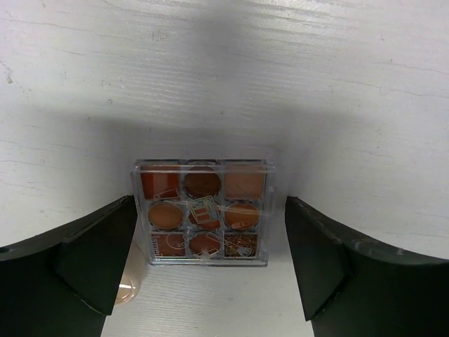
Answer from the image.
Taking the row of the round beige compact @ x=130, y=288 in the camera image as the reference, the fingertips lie above it.
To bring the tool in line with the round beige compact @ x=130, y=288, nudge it left.
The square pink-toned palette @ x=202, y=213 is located 0.7 cm from the end effector's fingertips.
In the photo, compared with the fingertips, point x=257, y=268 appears lower.
